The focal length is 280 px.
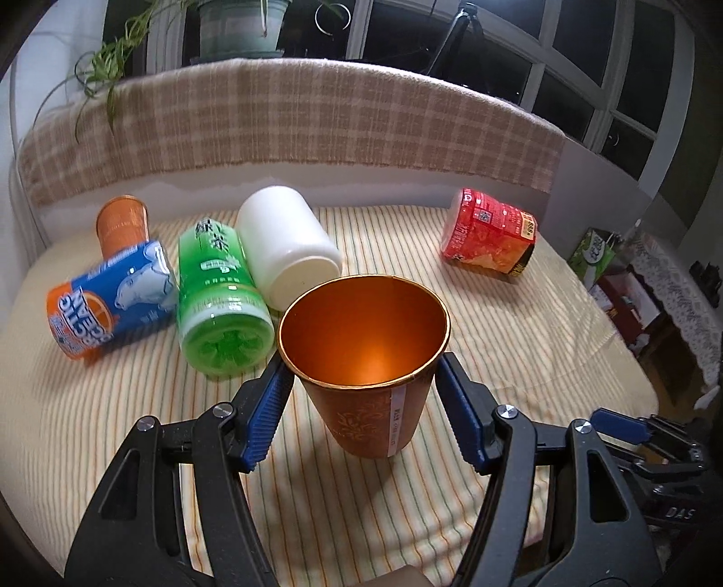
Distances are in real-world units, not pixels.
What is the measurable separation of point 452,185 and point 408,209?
0.279 feet

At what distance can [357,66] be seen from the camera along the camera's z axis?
0.248m

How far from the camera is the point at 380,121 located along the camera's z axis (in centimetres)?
30.0

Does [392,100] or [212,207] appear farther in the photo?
[212,207]

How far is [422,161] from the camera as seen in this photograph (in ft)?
1.162

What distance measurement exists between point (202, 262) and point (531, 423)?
20.2 cm

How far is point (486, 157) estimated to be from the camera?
1.201 feet

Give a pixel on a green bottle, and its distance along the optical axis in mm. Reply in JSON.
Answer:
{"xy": [217, 294], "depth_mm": 150}

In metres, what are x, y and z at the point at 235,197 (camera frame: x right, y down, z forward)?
(-0.166, -0.115, 0.326)

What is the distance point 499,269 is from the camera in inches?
11.31

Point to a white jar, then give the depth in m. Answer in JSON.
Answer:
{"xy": [289, 249], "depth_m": 0.186}

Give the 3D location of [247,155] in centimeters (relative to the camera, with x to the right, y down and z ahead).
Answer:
(-13.9, -15.8, 29.2)

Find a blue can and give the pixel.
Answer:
(113, 307)

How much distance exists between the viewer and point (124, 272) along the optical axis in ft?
0.494

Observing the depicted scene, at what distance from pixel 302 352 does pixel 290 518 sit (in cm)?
10.7

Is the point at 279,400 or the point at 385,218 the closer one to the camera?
the point at 279,400

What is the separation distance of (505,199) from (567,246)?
0.352 m

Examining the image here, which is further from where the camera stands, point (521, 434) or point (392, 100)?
point (392, 100)

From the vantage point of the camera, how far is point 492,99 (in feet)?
0.997

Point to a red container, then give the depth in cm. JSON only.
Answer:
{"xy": [490, 239], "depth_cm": 26.3}

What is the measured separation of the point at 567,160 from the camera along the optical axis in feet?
1.304

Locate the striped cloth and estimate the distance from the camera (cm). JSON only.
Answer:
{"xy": [520, 343], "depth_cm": 23.9}

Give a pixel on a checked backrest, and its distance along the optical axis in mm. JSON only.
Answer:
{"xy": [294, 122], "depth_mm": 277}
